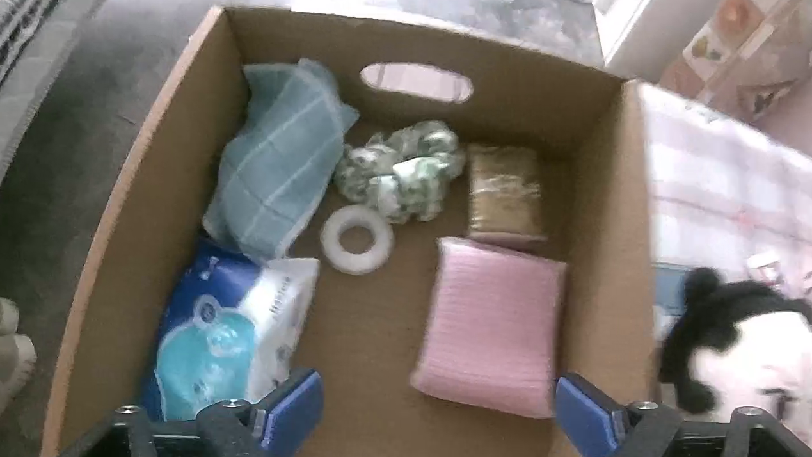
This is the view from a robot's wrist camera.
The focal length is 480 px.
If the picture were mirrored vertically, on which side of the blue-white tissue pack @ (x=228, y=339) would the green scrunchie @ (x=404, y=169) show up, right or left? right
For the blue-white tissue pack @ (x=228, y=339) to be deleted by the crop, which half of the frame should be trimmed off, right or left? left
